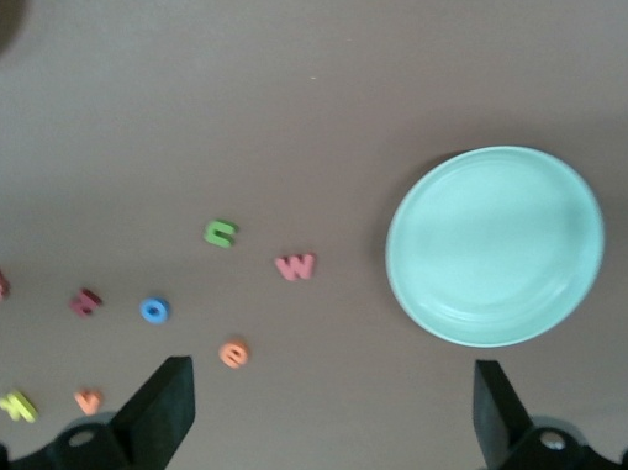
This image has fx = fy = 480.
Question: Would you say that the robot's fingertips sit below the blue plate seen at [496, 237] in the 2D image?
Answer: yes

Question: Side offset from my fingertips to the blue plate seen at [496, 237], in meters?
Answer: 0.13 meters right

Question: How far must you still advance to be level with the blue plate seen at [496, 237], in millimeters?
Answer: roughly 289 millimeters

